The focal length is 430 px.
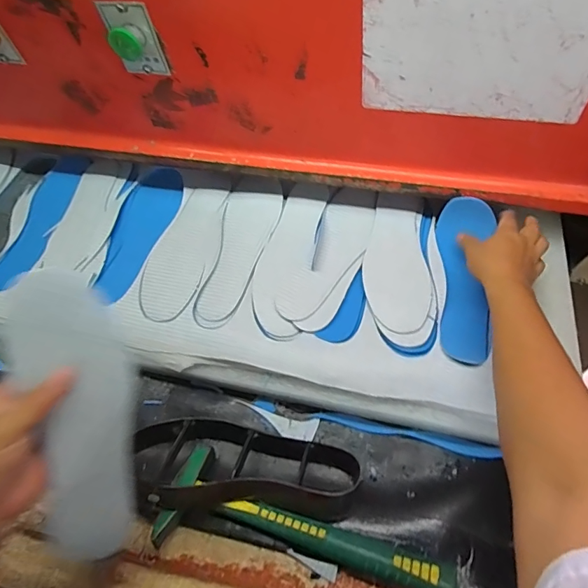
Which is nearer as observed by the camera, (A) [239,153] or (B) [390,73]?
(B) [390,73]

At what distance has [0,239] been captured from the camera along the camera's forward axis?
69.6 centimetres

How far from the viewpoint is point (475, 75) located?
16.55 inches

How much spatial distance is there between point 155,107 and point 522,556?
62.2cm

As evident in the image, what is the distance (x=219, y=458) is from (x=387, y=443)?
20.1cm

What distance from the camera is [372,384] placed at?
1.713 feet

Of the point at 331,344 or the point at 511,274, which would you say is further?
the point at 331,344

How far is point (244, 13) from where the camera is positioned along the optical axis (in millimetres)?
426

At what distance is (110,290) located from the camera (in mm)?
629

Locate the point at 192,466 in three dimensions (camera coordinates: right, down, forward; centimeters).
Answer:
(-10.9, 18.7, 52.3)

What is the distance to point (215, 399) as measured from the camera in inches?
23.00

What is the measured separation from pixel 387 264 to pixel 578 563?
38.2cm

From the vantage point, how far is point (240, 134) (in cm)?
58.6

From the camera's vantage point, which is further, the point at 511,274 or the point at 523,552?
the point at 511,274

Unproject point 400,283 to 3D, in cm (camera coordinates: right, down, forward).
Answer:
(14.5, -1.6, 57.0)

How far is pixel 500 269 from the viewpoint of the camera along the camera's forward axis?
0.466 m

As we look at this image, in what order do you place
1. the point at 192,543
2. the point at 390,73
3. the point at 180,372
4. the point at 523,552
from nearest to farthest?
the point at 523,552 < the point at 390,73 < the point at 192,543 < the point at 180,372

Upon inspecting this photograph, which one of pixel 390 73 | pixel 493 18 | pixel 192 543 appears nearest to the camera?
pixel 493 18

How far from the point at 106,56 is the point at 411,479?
25.14 inches

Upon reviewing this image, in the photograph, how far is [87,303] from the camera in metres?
0.618

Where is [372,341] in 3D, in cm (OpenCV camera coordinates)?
(10.1, 5.6, 54.1)

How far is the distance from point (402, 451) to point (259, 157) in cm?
43.0

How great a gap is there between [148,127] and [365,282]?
0.391 metres
